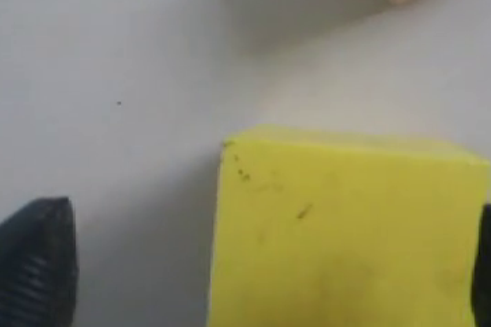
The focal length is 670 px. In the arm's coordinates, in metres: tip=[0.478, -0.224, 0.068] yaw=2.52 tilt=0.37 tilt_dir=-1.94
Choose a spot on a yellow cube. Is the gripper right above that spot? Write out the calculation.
Yellow cube: at (340, 320)
Where the gripper would land: (295, 216)
Error right in the image ≈ 0.010 m
Error up in the image ≈ -0.022 m
Image right, in the arm's axes = (cos(yaw), sin(yaw)) = (cos(2.52), sin(2.52)) = (-0.813, 0.582)
Image up, in the arm's axes = (-sin(yaw), cos(yaw)) = (-0.582, -0.813)
Move = error right × image right + error up × image up = 0.010 × (-0.813, 0.582) + (-0.022) × (-0.582, -0.813) = (0.005, 0.024) m
Target = tip + move = (0.478, -0.224) + (0.005, 0.024) = (0.483, -0.200) m
Length of the move = √(0.005² + 0.024²) = 0.025 m
Lined up (within 0.02 m)? 0.025 ≥ 0.02, so no
